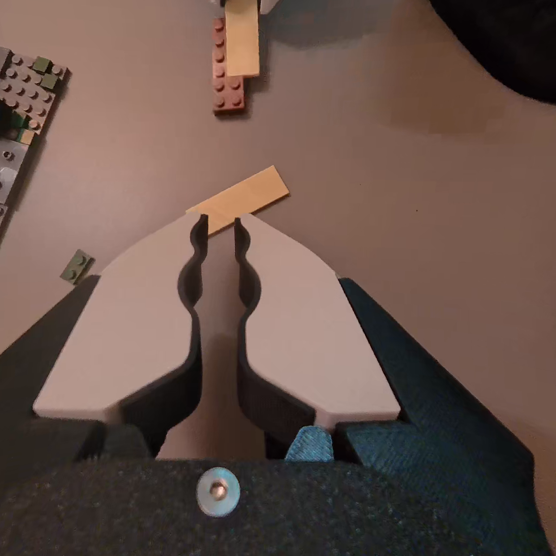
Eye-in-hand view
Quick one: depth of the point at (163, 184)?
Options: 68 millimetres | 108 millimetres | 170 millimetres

170 millimetres

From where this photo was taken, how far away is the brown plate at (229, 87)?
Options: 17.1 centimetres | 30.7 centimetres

17.1 centimetres

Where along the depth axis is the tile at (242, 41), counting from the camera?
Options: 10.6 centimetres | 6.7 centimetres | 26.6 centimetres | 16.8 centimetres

16.8 centimetres

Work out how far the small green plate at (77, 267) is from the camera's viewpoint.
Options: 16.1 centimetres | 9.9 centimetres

16.1 centimetres

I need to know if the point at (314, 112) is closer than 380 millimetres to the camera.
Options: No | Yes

Yes

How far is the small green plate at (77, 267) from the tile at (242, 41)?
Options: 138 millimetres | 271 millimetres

138 millimetres

